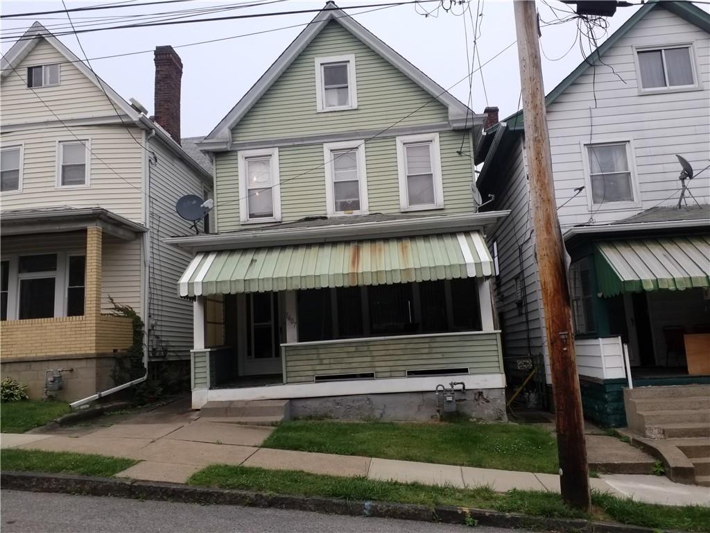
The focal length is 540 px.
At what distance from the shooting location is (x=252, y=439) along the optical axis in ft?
27.9

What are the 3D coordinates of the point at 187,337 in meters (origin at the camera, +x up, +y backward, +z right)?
(-2.03, -15.43, -4.78)

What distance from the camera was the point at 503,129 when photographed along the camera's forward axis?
12.0 metres

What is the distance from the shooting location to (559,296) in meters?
5.82

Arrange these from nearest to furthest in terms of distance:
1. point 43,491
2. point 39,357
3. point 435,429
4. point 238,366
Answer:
point 43,491 → point 435,429 → point 39,357 → point 238,366

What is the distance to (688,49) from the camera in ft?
39.1

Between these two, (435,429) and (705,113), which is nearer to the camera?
(435,429)

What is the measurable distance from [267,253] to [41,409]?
5051 mm

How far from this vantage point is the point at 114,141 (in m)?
13.7

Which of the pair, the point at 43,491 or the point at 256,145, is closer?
the point at 43,491

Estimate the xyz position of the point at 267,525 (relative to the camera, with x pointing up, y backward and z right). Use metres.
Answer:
(-2.58, -5.38, -0.87)

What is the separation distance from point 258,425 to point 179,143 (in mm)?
10394

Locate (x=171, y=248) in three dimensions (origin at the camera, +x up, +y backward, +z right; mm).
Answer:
(490, -14961, -5080)

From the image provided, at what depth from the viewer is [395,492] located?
6047 millimetres

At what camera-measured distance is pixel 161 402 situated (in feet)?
40.8

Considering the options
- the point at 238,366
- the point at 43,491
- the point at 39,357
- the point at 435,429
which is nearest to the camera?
the point at 43,491

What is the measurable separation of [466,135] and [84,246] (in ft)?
31.0

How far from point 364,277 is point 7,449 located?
6.04m

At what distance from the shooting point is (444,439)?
8.45 meters

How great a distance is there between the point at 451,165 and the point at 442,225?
5.93 ft

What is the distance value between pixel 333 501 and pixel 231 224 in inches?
310

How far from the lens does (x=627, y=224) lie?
977 centimetres

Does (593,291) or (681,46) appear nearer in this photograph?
(593,291)
